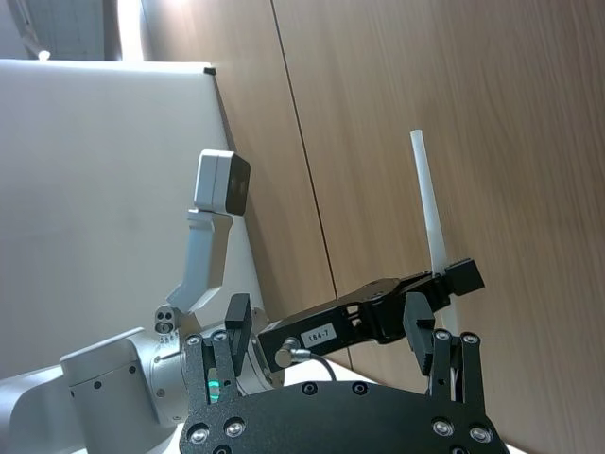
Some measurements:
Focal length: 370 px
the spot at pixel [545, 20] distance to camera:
268 mm.
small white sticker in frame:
Yes.
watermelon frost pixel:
Not in frame.
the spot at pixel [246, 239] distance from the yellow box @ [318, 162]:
Yellow box not found.
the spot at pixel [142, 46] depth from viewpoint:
1489 mm.
